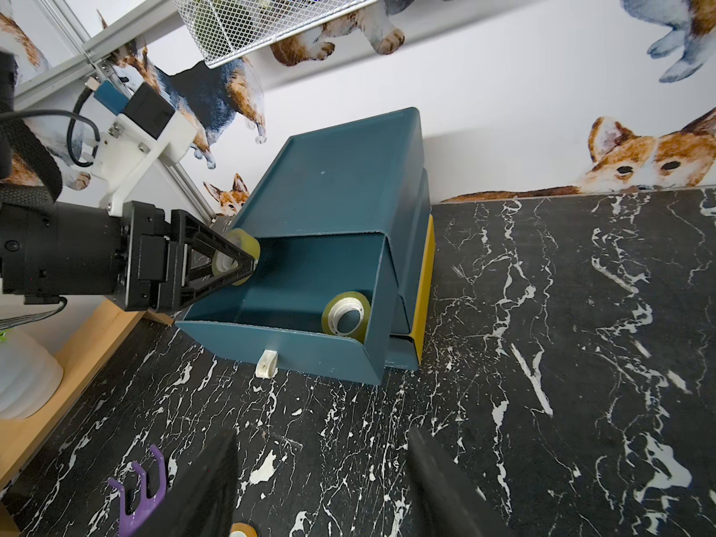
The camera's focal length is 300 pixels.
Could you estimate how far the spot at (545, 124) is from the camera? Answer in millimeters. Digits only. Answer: 488
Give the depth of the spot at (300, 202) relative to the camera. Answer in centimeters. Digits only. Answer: 31.8
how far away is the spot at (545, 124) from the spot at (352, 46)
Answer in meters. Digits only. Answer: 0.312
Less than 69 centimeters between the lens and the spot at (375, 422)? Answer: Yes.
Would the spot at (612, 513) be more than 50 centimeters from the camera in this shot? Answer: No.
